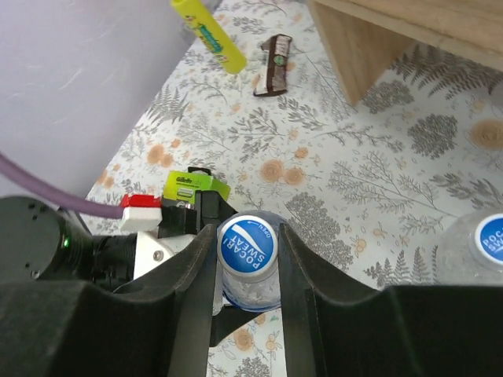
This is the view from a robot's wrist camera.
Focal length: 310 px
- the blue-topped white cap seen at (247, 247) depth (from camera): 14 cm
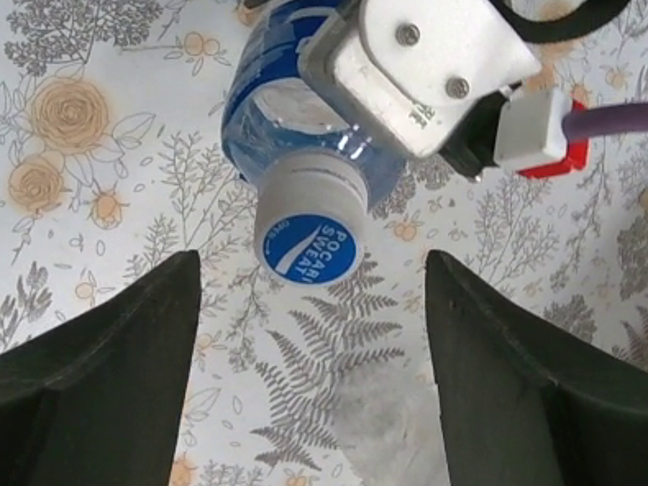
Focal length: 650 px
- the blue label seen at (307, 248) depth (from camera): 17 cm
